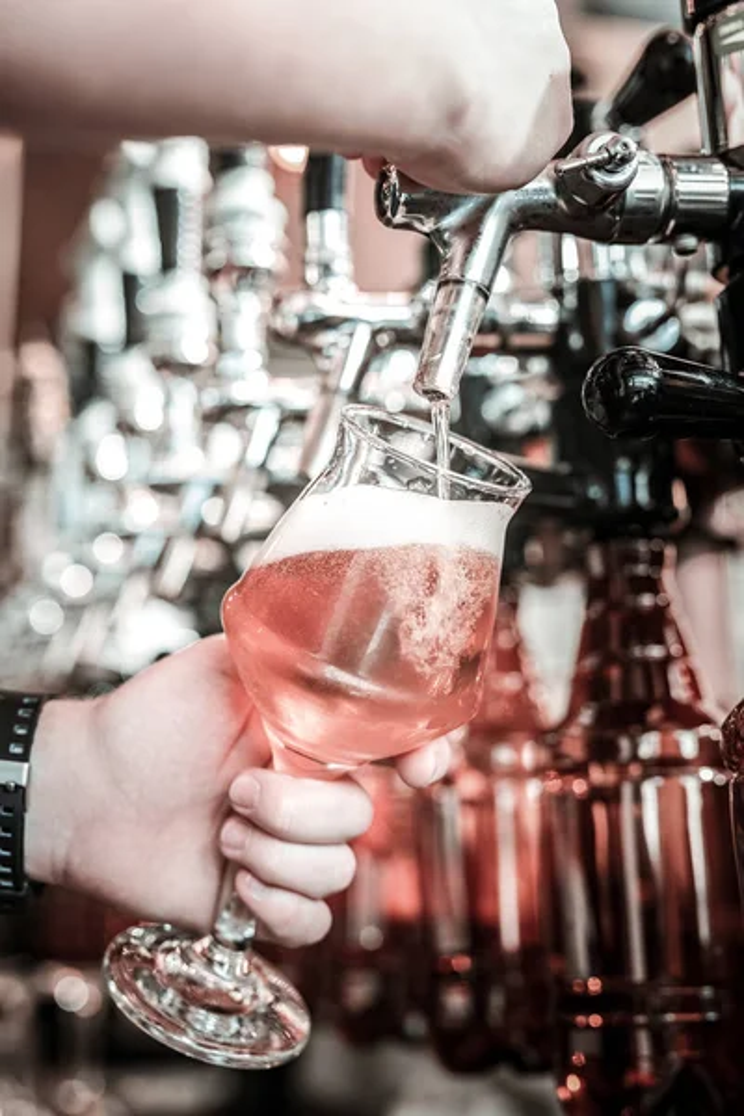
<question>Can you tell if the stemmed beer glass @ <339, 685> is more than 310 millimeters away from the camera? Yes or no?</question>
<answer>Yes.</answer>
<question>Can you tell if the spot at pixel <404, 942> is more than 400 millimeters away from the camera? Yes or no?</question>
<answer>Yes.</answer>
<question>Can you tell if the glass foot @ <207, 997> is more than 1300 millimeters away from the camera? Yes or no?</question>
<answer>No.</answer>
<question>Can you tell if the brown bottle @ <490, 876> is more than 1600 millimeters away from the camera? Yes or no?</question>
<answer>No.</answer>
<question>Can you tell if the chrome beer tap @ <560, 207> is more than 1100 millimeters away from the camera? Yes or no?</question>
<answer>No.</answer>
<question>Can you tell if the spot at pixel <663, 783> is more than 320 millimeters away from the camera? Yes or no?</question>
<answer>Yes.</answer>
